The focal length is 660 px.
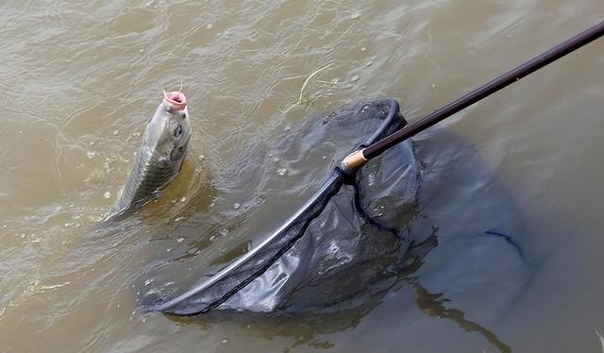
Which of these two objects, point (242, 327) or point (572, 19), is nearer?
point (242, 327)

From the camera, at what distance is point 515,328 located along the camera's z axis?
10.1 ft

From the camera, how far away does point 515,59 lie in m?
4.53

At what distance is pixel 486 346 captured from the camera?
3064 millimetres

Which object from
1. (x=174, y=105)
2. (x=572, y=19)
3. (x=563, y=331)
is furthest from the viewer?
(x=572, y=19)

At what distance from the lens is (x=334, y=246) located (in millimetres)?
3219

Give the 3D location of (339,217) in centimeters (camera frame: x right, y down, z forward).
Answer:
(18, 20, 322)

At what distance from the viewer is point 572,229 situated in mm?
3408

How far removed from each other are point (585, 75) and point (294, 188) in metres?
2.02

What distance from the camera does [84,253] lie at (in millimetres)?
4102

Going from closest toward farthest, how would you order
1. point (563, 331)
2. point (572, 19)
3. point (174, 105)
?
point (563, 331) < point (174, 105) < point (572, 19)

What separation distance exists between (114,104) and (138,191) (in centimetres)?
128

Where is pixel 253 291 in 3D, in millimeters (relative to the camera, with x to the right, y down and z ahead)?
(-237, 559, 3209)

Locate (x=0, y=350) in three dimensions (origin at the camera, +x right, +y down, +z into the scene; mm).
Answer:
(-1633, 943, 3562)

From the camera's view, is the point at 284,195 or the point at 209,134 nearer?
the point at 284,195

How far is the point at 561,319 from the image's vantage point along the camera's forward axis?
3.08 metres

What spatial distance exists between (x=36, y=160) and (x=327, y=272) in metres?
2.69

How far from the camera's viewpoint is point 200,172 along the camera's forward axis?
14.6 ft

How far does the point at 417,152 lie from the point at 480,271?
0.82 meters

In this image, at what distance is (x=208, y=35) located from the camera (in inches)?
215

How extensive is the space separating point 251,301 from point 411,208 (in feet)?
3.18

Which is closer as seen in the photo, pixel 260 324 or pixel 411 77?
pixel 260 324

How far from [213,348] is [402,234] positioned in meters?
1.13
